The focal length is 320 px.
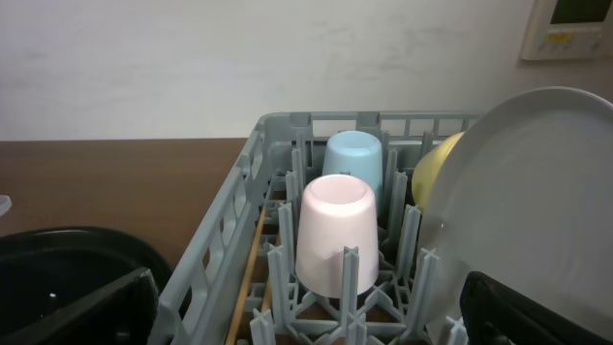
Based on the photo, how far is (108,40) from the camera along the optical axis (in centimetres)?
55.6

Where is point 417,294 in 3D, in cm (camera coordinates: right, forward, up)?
(8.3, 23.5, -9.1)

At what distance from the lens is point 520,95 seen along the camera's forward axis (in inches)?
8.34

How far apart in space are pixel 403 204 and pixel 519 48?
1.355ft

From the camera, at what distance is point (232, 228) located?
11.16 inches

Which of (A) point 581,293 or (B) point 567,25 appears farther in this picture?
(B) point 567,25

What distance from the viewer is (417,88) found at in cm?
57.4

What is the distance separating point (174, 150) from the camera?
0.596m

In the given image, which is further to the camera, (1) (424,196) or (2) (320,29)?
(2) (320,29)

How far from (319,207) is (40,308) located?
280mm

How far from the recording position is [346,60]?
21.85 inches

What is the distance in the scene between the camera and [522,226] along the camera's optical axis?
0.212m

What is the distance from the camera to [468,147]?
25.8cm

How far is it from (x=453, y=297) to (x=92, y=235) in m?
0.381

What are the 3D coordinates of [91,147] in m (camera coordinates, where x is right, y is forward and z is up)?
(-0.433, 0.624, 0.050)

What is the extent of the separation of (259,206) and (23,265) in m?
0.262

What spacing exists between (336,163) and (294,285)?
125 millimetres

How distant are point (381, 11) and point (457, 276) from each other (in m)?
0.435

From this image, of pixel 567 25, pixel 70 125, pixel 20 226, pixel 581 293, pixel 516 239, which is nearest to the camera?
pixel 581 293

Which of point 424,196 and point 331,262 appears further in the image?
point 424,196

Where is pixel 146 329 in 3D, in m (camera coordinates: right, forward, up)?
(-0.046, 0.090, -0.045)

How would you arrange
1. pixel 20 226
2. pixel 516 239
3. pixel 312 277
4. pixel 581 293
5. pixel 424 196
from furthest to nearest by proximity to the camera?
pixel 20 226 > pixel 424 196 > pixel 312 277 > pixel 516 239 > pixel 581 293

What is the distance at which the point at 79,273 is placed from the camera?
325 millimetres
